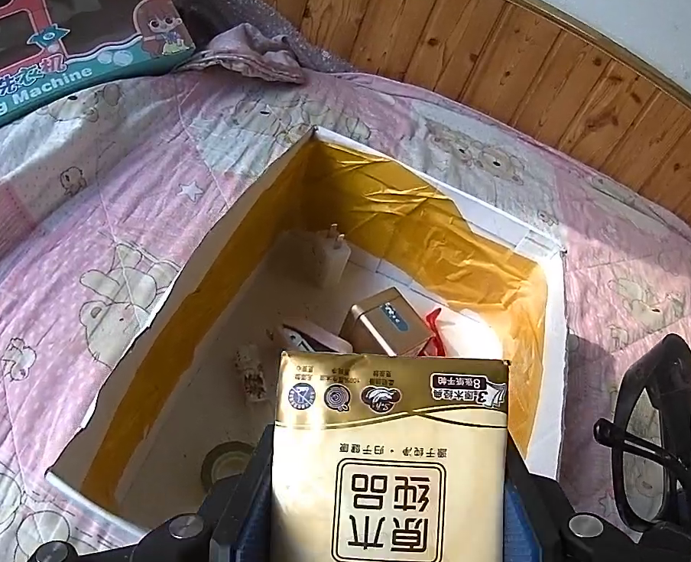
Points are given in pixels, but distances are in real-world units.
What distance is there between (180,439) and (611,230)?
65.3 cm

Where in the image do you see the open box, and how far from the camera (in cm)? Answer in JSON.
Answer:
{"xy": [550, 347], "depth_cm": 29.8}

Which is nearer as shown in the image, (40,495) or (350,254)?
(40,495)

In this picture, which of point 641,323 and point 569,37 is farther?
point 569,37

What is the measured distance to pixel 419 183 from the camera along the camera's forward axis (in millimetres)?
359

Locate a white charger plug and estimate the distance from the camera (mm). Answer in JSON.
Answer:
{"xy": [321, 255], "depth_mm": 390}

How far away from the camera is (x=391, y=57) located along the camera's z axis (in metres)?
0.68

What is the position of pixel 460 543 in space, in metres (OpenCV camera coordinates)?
(0.023, 0.054, 0.084)

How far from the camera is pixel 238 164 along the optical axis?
19.36 inches

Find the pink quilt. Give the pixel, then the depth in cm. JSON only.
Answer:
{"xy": [4, 286], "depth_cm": 32.3}

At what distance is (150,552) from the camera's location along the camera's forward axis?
0.07 meters

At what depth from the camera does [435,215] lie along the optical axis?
37.6cm

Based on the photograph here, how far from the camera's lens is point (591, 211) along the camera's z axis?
25.71 inches

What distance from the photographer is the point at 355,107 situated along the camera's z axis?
63.6cm

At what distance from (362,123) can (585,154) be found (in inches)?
15.45

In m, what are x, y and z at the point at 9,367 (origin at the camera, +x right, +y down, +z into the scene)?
(-0.257, 0.059, 0.286)

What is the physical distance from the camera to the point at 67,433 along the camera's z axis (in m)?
0.27

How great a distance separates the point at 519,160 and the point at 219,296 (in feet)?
1.77

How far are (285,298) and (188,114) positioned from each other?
294 millimetres

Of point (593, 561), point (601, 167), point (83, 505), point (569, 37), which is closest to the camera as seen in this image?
point (593, 561)
